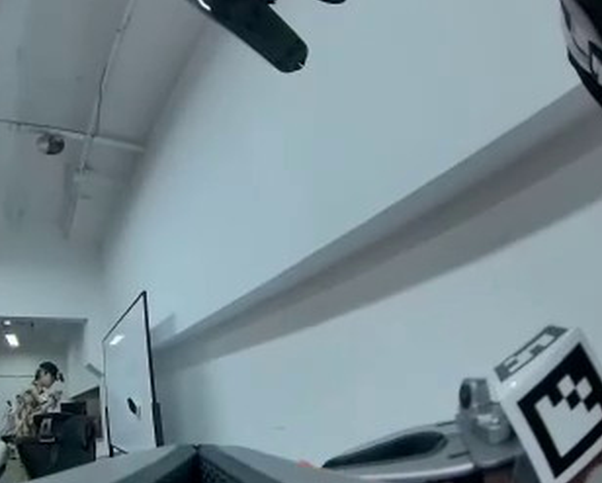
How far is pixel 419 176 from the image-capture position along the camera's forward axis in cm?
68.9

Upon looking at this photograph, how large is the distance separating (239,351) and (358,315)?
0.603m

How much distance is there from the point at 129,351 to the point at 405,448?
1612mm

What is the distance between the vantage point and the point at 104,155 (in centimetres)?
200.3

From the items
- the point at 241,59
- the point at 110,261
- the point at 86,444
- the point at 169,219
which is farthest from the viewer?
the point at 110,261

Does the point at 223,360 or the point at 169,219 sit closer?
the point at 223,360

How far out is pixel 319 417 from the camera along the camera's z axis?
0.916 meters

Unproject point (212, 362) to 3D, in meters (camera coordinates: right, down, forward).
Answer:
(-0.426, 0.616, 1.367)

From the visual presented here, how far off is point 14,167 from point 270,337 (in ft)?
8.583

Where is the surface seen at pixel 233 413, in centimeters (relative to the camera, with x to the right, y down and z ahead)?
(-26.7, 78.7, 118.9)

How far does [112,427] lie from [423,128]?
94.92 inches

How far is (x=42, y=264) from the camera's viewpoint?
229.6 centimetres

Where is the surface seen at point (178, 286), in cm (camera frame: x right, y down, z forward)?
(-60.2, 21.8, 138.0)

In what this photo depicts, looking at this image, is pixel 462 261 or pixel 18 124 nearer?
pixel 462 261

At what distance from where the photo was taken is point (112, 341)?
5.541ft

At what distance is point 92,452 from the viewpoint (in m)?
0.872

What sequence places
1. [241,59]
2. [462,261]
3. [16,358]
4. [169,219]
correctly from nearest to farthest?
[462,261]
[241,59]
[169,219]
[16,358]

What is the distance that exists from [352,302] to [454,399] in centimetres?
39.3

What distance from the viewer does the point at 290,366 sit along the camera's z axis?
1041 millimetres

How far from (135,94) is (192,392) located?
199.5 cm

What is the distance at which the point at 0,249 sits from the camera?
2.022 metres

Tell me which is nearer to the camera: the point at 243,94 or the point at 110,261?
the point at 243,94

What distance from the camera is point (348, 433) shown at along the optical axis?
837 millimetres
